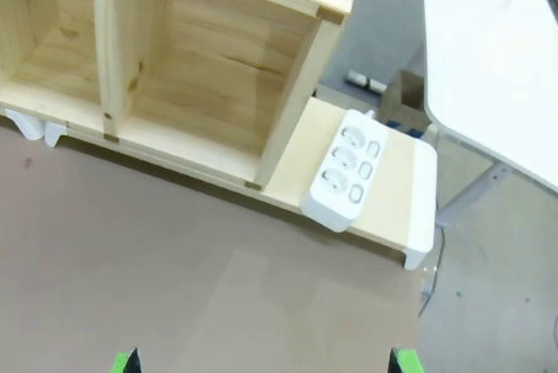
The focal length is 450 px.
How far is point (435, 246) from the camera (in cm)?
181.1
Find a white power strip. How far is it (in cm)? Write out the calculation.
Pixel: (352, 168)
Edges: (324, 159), (370, 181)
Size in the image = √((370 − 324)² + (181 − 159)²) = 51 px
True size ≈ 6.7 cm
Distance = focal length × true size ÷ size in the image = 450 × 6.7 ÷ 51 = 59.1 cm
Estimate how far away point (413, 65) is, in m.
1.97
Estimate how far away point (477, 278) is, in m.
1.80
